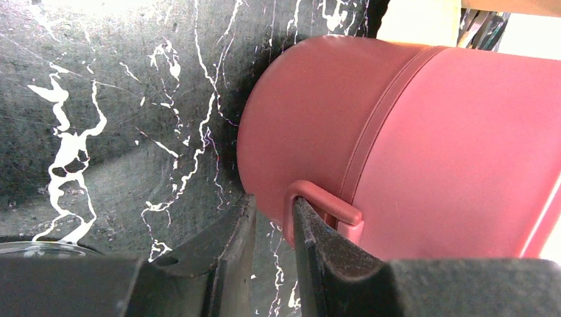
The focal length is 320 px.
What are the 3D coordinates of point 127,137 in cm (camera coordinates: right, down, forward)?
(-7.8, -1.1, 16.2)

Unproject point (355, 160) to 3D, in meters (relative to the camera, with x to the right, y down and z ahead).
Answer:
(0.031, 0.001, 0.132)

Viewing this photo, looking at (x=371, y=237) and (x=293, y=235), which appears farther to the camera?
(x=293, y=235)

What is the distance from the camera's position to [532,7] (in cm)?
30.5

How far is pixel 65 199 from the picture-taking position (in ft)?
0.494

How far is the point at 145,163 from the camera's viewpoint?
17.4 cm

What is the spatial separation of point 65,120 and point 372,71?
14.0cm

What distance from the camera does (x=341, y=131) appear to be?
0.458ft

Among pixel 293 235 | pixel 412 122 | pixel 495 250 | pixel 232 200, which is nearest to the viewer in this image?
pixel 495 250

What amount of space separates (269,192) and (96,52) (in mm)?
103

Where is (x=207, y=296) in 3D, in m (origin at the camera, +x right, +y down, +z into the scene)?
(-0.013, 0.024, 0.055)

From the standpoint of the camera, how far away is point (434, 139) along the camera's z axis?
0.392 ft

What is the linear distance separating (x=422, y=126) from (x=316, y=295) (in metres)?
0.083

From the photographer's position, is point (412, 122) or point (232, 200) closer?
point (412, 122)

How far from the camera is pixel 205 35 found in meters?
0.173

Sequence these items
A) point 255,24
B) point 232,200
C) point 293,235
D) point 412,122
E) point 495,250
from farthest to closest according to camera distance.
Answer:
1. point 232,200
2. point 255,24
3. point 293,235
4. point 412,122
5. point 495,250

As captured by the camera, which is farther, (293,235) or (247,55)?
(247,55)

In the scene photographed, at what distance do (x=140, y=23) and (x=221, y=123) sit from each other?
73 mm

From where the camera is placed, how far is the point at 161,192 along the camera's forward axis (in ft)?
0.615

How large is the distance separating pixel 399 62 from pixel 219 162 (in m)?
0.125

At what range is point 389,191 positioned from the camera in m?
0.123

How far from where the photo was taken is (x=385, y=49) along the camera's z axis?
157 millimetres

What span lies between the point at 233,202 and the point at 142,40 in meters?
0.126
